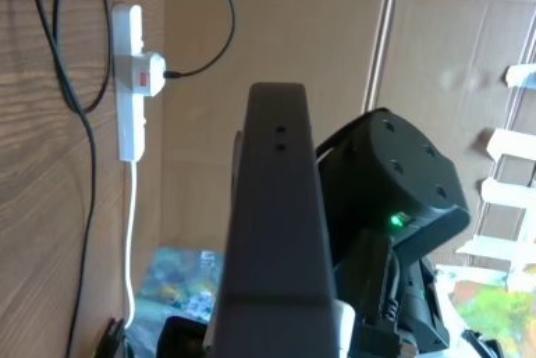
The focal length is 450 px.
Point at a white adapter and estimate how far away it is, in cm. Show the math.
Pixel: (141, 67)
Edge pixels: (136, 5), (144, 149)
Size in pixels = sqrt((144 - 136)**2 + (149 - 5)**2) = 144 px
Actual size ~ 19.3 cm
Depth = focal length * actual size / size in pixels = 450 * 19.3 / 144 = 60.3 cm
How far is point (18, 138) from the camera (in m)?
0.342
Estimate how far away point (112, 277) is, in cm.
65.3
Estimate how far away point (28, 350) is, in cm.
39.1
